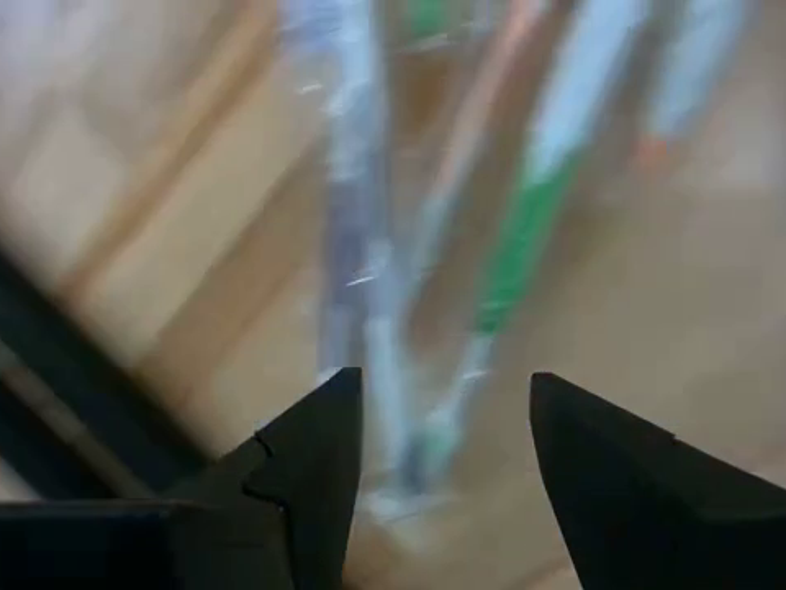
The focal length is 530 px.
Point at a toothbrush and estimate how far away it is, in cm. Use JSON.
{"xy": [709, 27], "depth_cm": 12.2}
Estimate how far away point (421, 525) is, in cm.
19.5
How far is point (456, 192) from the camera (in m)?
0.151
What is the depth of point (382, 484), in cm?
19.2
